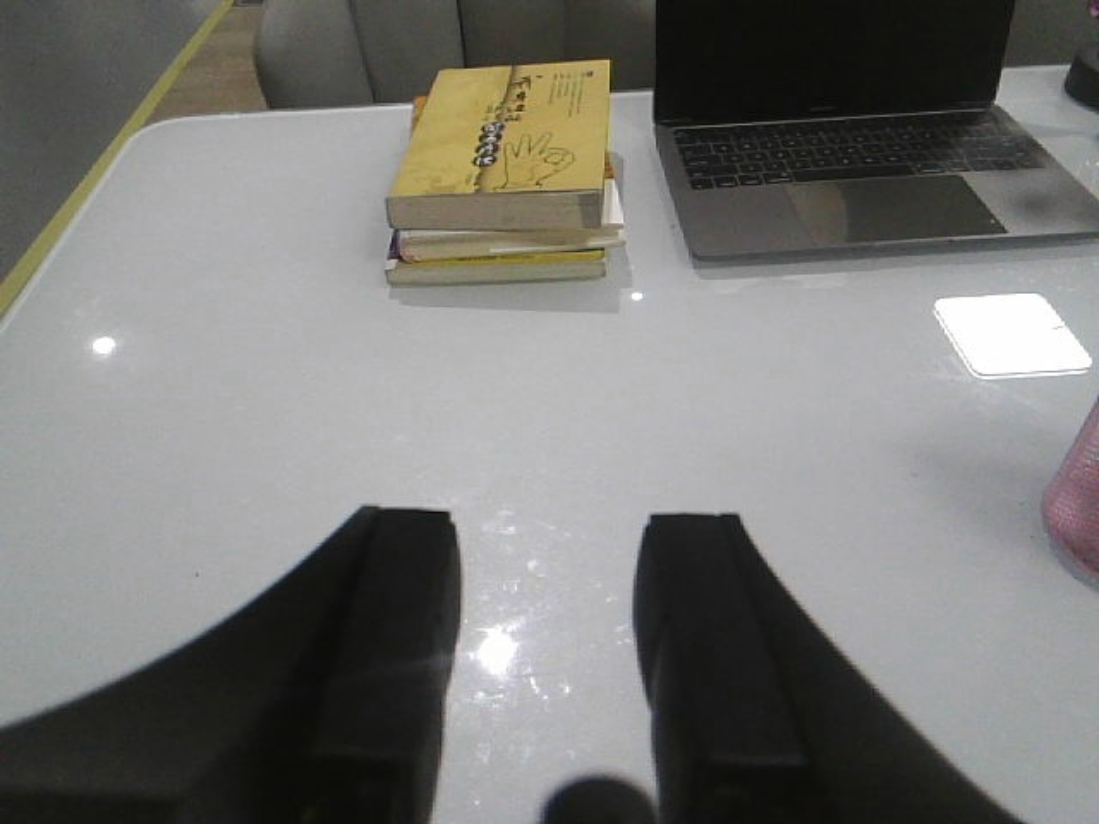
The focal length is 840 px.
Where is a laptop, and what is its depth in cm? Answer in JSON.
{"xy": [826, 127], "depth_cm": 72.2}
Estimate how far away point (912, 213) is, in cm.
61.6
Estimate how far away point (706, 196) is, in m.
0.65
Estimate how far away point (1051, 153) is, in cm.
69.6
